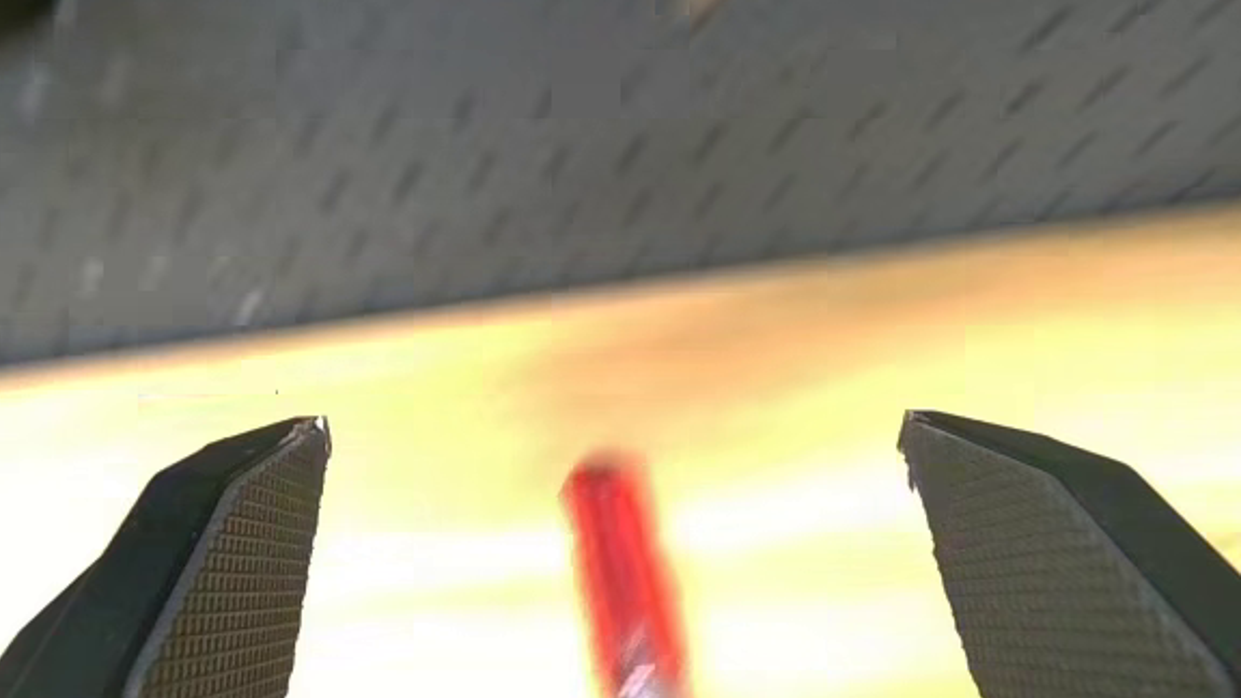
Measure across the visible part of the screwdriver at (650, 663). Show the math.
Real size: about 2.3 cm
Edges: (597, 675), (683, 657)
Apparent size = sqrt((683 - 597)^2 + (675 - 657)^2) = 88 px
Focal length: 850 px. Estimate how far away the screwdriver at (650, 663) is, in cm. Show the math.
Distance from the camera = focal length * real size / apparent size = 850 * 2.3 / 88 = 22.2 cm
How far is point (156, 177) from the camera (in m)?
0.27
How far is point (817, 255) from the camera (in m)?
0.30
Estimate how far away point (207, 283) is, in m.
0.30
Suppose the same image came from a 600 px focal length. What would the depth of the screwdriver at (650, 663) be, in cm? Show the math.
Distance from the camera = focal length * real size / apparent size = 600 * 2.3 / 88 = 15.7 cm
